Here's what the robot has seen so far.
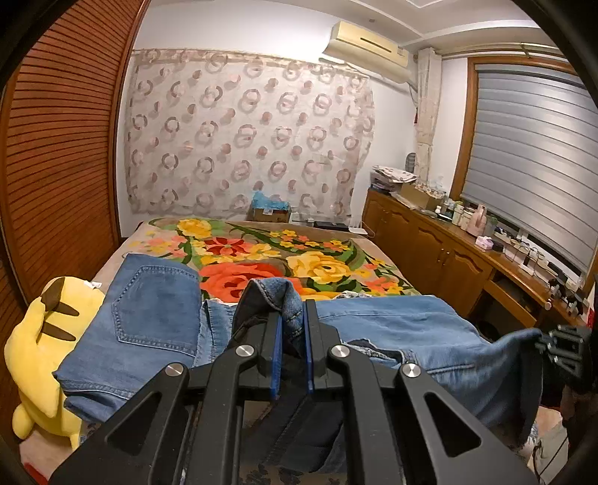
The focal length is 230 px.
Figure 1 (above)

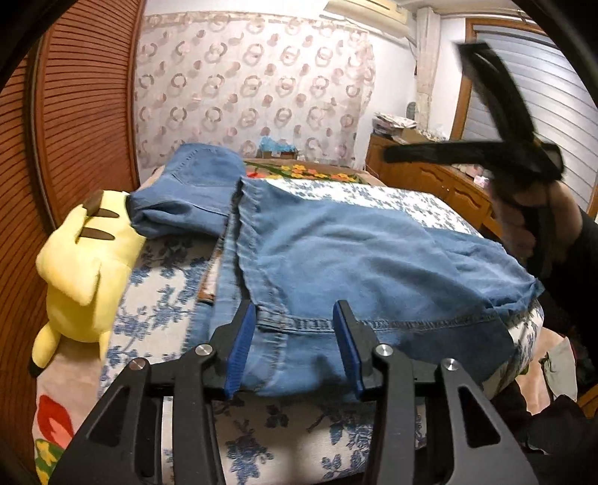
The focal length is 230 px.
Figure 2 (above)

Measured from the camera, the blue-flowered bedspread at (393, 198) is 0.5 m away.
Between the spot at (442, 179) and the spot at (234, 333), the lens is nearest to the spot at (234, 333).
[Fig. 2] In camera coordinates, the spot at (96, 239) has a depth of 0.4 m.
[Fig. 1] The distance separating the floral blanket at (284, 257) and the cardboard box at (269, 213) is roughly 0.8 m.
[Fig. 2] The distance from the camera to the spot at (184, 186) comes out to 0.3 m.
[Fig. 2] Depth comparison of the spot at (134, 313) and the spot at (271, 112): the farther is the spot at (271, 112).
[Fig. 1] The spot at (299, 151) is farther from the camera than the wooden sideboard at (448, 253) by 0.6 m.
